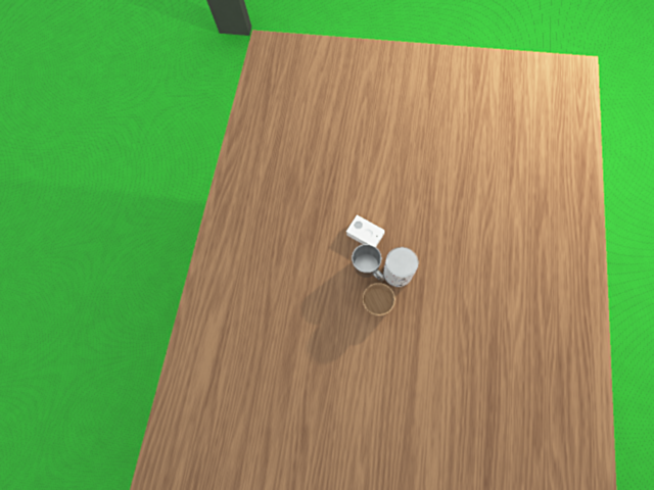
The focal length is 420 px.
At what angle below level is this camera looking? 71 degrees
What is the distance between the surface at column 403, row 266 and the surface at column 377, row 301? 135 mm
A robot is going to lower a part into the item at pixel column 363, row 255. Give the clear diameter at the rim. 68 mm
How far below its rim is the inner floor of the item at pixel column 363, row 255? 64 mm
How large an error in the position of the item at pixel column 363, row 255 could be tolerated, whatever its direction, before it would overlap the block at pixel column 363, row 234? 13 mm
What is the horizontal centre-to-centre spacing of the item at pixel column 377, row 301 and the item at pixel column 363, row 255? 99 mm
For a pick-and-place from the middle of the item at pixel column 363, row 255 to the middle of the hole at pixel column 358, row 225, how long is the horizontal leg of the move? 104 mm
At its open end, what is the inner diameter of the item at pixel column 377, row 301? 74 mm
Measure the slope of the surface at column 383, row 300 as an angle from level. 1 degree
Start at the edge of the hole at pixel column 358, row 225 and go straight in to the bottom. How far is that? 12 mm
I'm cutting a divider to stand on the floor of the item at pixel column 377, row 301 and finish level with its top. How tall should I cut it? 37 mm
